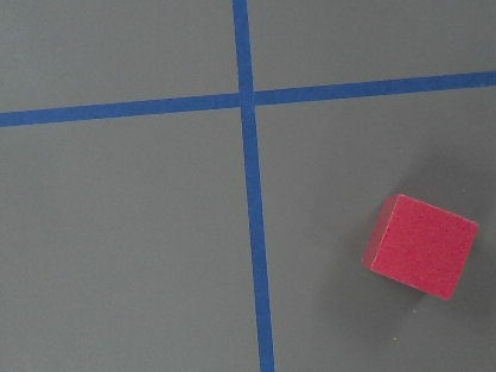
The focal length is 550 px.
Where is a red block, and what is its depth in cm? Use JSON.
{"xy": [421, 243], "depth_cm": 32.2}
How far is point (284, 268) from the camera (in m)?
0.379
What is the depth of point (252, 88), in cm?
37.6
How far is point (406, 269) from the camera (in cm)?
32.1
